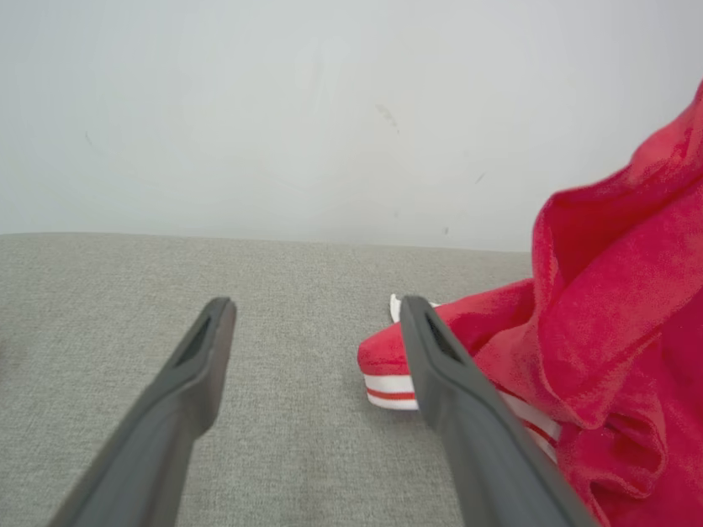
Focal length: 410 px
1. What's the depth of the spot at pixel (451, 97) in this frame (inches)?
about 23.8 in
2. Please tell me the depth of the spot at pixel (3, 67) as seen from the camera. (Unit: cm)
about 50.2 cm
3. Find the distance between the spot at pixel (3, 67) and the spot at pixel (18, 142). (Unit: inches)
about 4.0 in
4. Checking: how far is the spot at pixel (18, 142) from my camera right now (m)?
about 0.550 m
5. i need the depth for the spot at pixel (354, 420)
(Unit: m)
about 0.216 m
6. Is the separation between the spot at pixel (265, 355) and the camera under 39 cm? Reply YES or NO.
YES
